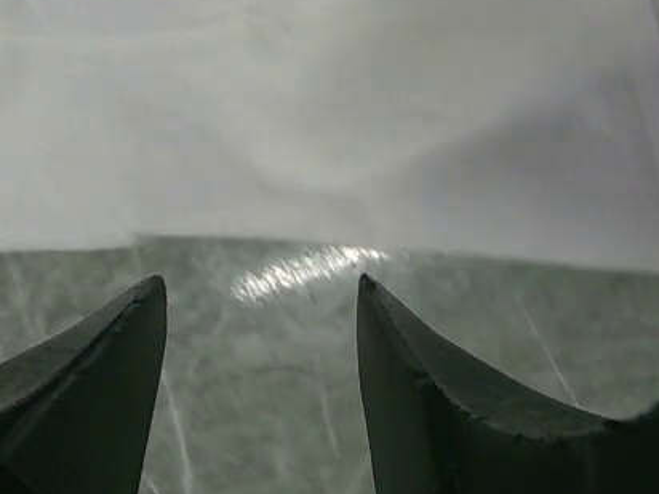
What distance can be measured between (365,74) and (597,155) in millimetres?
70

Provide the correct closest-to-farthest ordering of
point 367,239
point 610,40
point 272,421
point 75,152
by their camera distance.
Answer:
1. point 610,40
2. point 367,239
3. point 75,152
4. point 272,421

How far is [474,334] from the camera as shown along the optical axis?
0.216m

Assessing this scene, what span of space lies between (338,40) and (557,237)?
89 mm

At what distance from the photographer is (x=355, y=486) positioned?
0.862 ft

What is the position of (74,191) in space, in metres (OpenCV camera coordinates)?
(-0.105, -0.023, 0.251)

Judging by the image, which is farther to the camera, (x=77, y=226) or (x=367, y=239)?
(x=77, y=226)

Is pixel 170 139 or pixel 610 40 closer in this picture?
pixel 610 40

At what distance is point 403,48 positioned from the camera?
0.185 m

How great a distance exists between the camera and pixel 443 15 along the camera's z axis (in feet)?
0.583

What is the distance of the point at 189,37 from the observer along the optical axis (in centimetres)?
20.6

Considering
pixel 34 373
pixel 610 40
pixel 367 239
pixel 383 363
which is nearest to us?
pixel 34 373

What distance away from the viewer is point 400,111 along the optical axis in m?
0.193

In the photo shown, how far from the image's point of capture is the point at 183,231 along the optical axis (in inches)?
9.46

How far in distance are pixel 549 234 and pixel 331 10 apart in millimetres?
94

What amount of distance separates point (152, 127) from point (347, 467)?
0.155 meters

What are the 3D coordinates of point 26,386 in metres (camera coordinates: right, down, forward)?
(-0.040, 0.018, 0.081)

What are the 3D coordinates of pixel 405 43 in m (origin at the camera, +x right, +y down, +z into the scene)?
(0.022, -0.060, 0.184)

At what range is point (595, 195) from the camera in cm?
18.4

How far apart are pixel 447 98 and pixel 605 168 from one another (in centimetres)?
4.8

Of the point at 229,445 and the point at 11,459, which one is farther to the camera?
the point at 229,445

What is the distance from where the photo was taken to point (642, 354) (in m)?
0.199

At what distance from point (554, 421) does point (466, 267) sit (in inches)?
5.51
